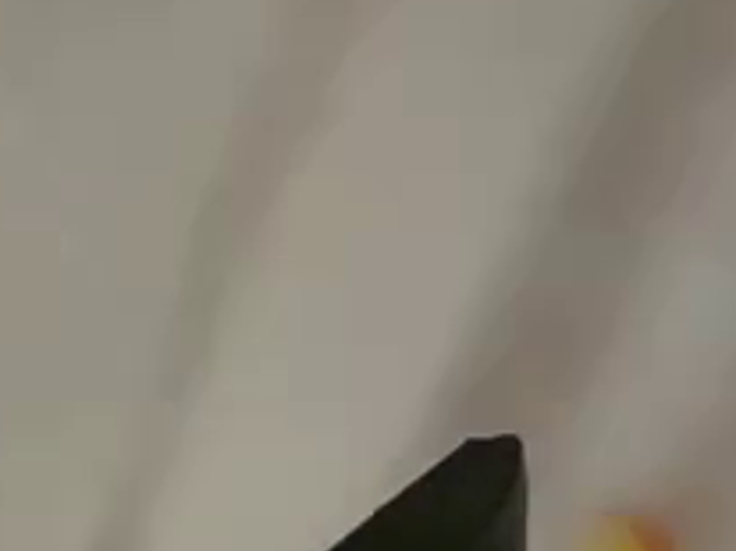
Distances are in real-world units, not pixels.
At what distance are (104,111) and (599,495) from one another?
11.3 cm

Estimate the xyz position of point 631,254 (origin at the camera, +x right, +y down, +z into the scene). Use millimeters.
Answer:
(46, -4, 195)

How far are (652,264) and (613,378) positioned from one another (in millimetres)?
24

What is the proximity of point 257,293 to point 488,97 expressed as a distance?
2.18 inches

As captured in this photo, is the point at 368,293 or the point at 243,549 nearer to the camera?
the point at 368,293

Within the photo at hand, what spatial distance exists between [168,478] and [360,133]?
82 millimetres

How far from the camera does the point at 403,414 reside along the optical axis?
218 mm

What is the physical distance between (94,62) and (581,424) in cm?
10.5

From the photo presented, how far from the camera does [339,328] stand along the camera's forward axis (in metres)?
0.212

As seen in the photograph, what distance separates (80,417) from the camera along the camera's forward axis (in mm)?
230

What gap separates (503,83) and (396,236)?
33 mm

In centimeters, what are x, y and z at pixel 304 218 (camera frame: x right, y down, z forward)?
(-1.0, -1.0, 20.3)

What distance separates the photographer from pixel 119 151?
203 millimetres

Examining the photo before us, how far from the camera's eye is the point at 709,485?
0.214 metres

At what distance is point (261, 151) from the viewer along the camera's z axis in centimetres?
19.8

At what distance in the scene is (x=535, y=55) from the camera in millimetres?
183

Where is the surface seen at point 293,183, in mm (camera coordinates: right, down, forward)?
(-12, -16, 200)

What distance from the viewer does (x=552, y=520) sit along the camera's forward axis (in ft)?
0.731

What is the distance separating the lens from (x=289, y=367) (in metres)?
0.217
